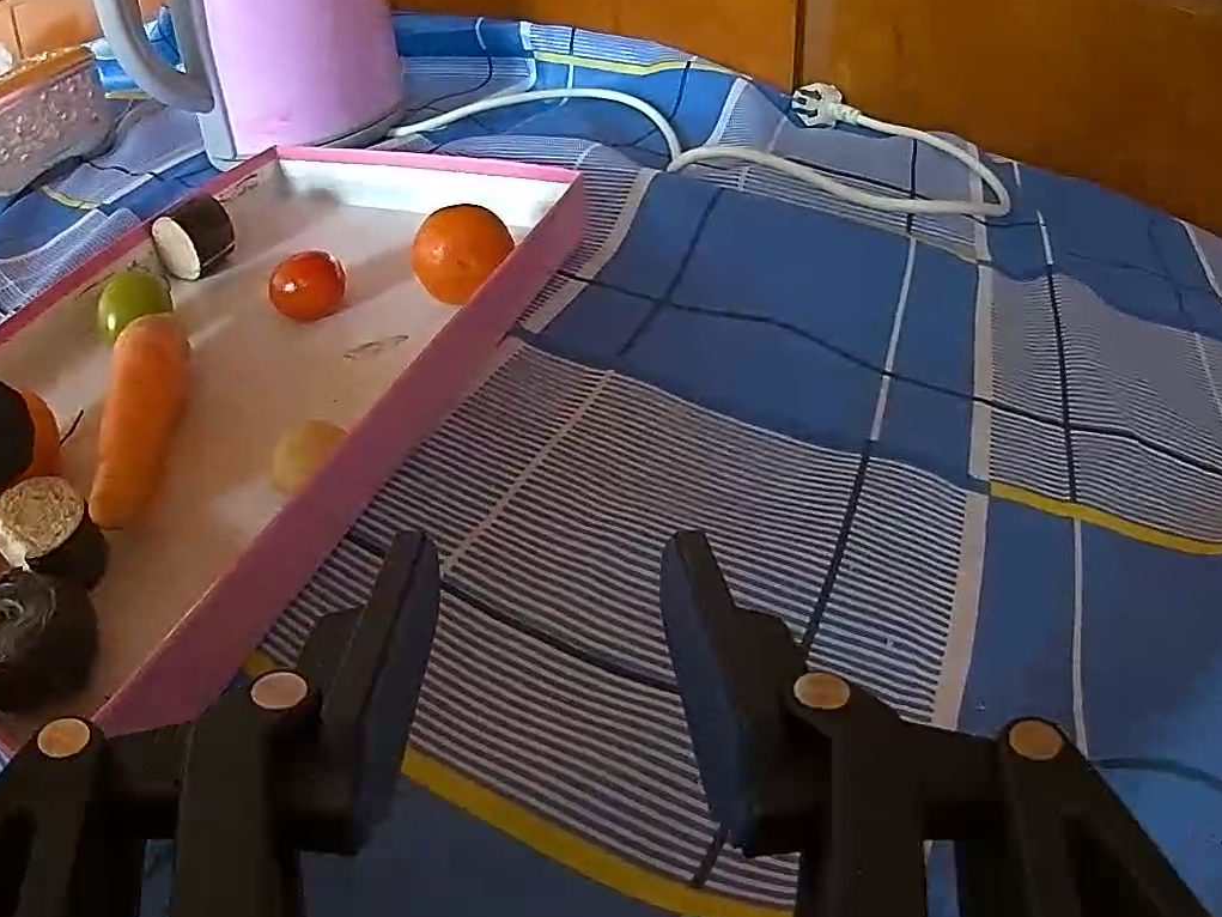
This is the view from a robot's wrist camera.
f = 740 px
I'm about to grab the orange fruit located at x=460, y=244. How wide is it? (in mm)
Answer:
Approx. 38 millimeters.
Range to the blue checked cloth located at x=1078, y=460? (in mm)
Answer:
Approx. 214 millimeters.
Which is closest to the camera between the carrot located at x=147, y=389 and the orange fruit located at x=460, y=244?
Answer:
The carrot.
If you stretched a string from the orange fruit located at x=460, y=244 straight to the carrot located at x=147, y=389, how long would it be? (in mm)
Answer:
Approx. 125 millimeters.
